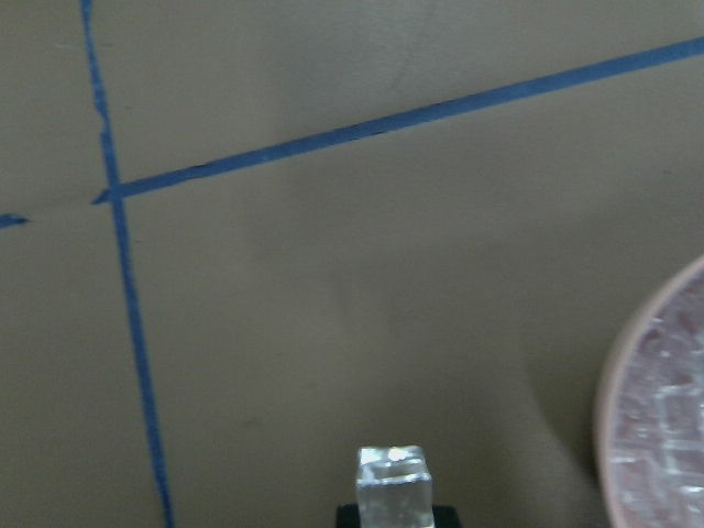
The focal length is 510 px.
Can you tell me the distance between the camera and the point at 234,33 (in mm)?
352

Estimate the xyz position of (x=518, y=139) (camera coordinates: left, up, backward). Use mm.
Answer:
(-103, 77, -316)

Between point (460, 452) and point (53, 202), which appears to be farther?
point (53, 202)

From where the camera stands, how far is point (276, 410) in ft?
1.094

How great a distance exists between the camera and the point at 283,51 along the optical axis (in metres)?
0.346

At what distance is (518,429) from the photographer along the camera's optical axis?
30.7cm

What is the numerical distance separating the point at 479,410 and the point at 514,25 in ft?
0.792

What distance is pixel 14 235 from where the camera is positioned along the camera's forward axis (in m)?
0.374

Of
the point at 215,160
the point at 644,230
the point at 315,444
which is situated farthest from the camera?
the point at 215,160

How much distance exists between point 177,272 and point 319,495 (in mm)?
176

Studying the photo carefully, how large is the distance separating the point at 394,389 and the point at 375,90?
0.194 m

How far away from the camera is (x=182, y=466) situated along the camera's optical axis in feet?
1.124

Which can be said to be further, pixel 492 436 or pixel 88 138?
pixel 88 138

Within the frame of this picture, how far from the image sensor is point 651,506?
0.248m

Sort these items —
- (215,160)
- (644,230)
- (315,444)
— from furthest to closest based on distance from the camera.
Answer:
(215,160), (315,444), (644,230)

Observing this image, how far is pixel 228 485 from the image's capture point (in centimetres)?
33.6

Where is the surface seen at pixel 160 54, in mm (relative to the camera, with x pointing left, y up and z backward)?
(137, 148, -361)

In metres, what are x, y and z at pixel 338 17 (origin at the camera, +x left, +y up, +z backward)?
(0.010, 0.164, -0.340)

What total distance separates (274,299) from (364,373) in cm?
7.6

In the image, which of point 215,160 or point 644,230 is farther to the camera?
point 215,160

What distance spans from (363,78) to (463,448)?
9.60 inches

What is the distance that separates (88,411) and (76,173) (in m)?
0.171

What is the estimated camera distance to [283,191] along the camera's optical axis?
340 mm
